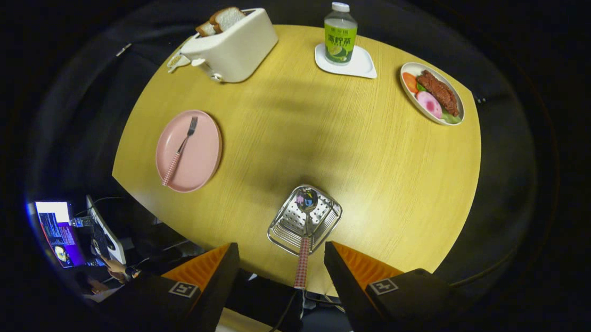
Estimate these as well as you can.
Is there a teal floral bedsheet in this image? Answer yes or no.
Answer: No
Please report the distance between the lens and pixel (163, 222). Roughly is fine.
Answer: 36cm
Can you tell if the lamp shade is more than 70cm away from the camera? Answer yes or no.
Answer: Not in frame
Find the pink plate. Give the pixel, then the depth in cm.
Answer: (188, 150), 35cm
